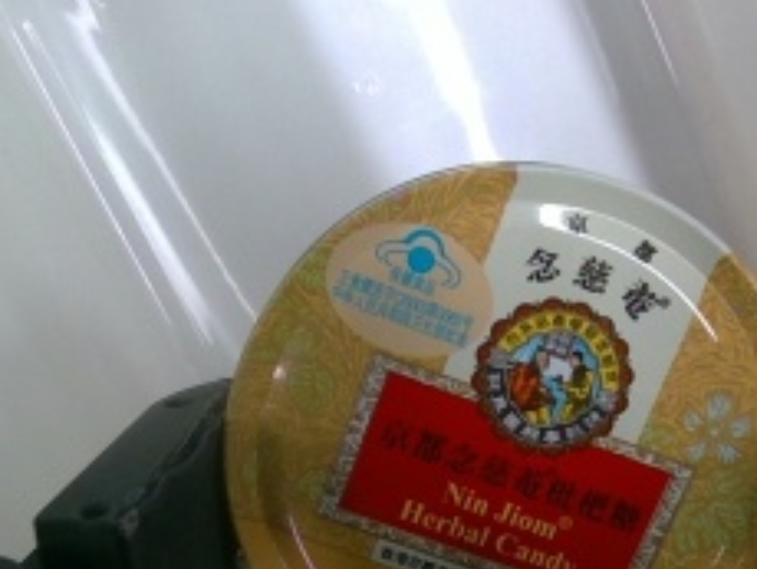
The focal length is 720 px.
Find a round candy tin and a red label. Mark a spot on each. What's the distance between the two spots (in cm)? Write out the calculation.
Round candy tin: at (518, 425), depth ≈ 7.1 cm
Red label: at (548, 514), depth ≈ 7.4 cm
Offset in the image plane ≈ 1.0 cm
Depth offset = 7.4 - 7.1 = 0.3 cm
Distance = √(offset in the image plane² + depth offset²) = √(1.0² + 0.3²) = 1.0 cm
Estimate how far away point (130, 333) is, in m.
0.187
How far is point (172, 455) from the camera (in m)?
0.073
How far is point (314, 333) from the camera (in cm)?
6.9
